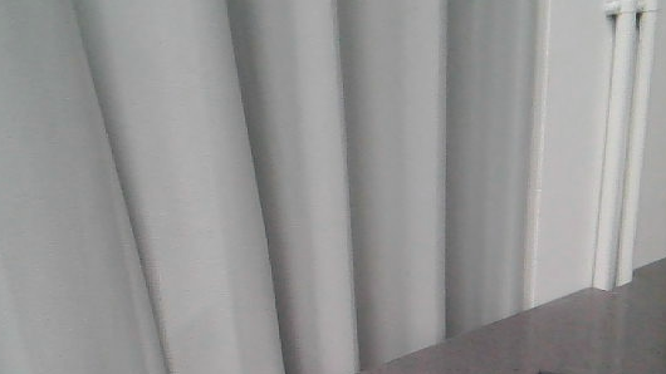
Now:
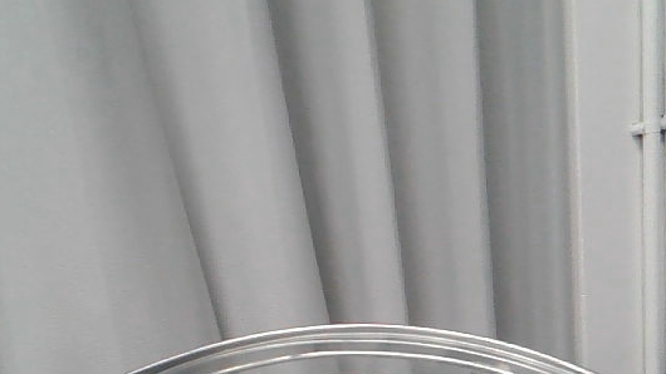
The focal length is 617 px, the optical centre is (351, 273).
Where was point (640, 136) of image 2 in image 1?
[614, 16]
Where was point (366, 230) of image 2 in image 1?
[305, 82]
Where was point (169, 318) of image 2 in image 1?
[54, 156]
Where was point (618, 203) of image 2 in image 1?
[585, 90]
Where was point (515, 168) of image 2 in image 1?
[480, 34]
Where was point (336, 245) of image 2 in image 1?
[270, 100]
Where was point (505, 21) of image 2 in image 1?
out of view
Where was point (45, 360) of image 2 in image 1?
out of view
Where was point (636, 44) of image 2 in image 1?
out of view
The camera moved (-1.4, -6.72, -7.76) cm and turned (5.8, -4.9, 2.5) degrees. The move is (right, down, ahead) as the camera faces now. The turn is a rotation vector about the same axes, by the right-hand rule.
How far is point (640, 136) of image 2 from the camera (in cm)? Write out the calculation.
In image 1: (614, 16)
Lens distortion: small
With the camera's turn undone = (614, 16) rotated by (-5.8, 4.9, -2.5) degrees = (657, 66)
Shift in y = 66 - 136 = -70 px
Pixels from centre = 66 - 273 = -207 px
Depth = (focal length * move down - pixels from centre * move ahead) / shift = (617 * (-6.72) - (-207) * (-7.76)) / (-70) = (-4146.24 - 1606.32) / (-70) = -5752.56 / (-70) = 82.2 cm
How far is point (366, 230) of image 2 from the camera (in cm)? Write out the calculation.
In image 1: (305, 82)
Lens distortion: small
With the camera's turn undone = (305, 82) rotated by (-5.8, 4.9, -2.5) degrees = (352, 150)
Shift in y = 150 - 230 = -80 px
Pixels from centre = 150 - 273 = -123 px
Depth = (focal length * move down - pixels from centre * move ahead) / shift = (617 * (-6.72) - (-123) * (-7.76)) / (-80) = (-4146.24 - 954.48) / (-80) = -5100.72 / (-80) = 63.8 cm
